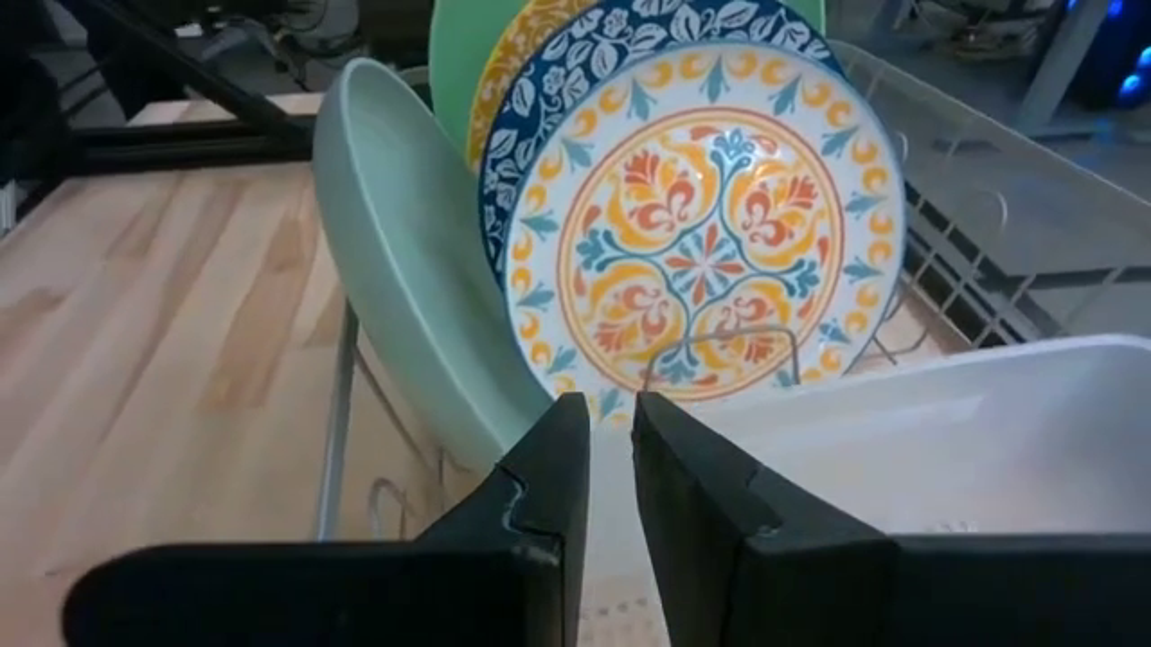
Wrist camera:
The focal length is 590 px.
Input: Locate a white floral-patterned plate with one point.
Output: (698, 229)
